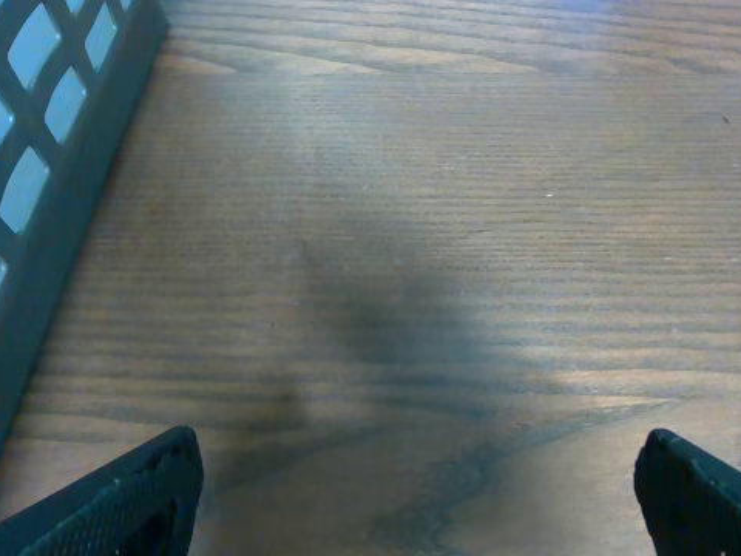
which direction should the robot hand go, and how much, to face the large grey plastic basket at (33, 64) straight on
Use a full sentence. -> Getting the TCP in line with the large grey plastic basket at (33, 64) takes 11.2cm left and 6.5cm up.
Advance the TCP 19cm along its approach direction: would it remain short of the large grey plastic basket at (33, 64)? (Y/N) -> N
